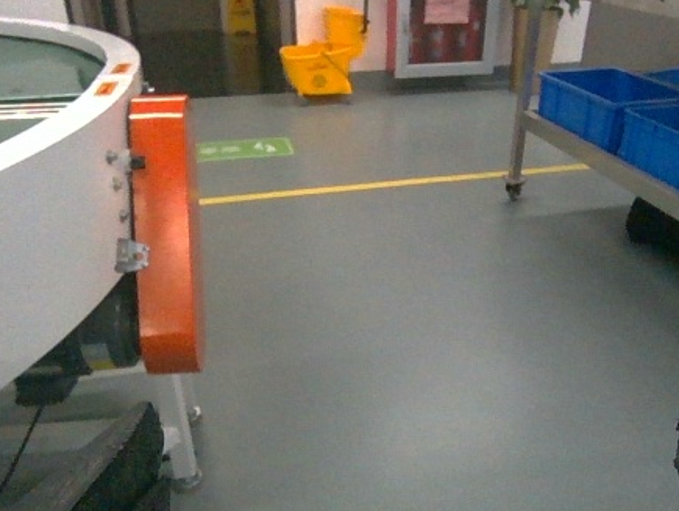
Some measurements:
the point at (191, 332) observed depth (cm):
98
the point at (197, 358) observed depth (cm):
99
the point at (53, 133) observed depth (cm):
82
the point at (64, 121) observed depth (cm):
86
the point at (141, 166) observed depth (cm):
97
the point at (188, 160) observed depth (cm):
100
